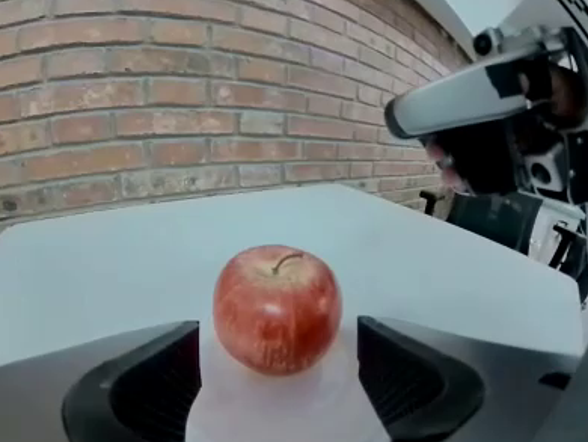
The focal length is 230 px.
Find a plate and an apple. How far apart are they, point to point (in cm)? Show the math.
Plate: pixel (287, 424), depth ~ 10.3 cm
Apple: pixel (276, 310), depth ~ 9.6 cm
Difference in the image plane ~ 7.6 cm
Depth difference = 10.3 - 9.6 = 0.7 cm
Total distance = sqrt(difference in the image plane**2 + depth difference**2) = sqrt(7.6**2 + 0.7**2) = 7.6 cm
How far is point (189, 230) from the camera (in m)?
0.317
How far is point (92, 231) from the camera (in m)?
0.279
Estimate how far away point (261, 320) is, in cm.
9.4
